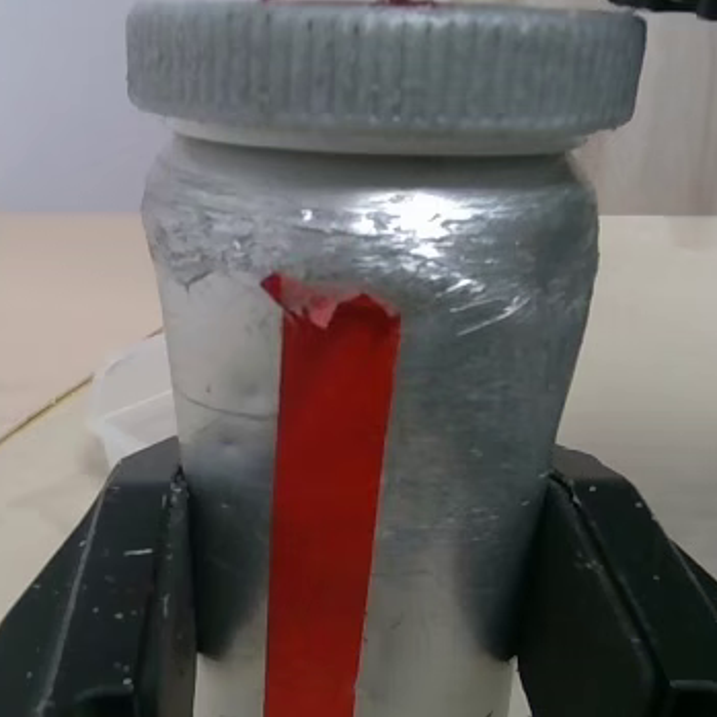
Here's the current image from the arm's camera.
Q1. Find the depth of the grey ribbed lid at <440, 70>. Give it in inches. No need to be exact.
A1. 2 in or so.

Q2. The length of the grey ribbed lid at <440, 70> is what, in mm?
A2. 42 mm.

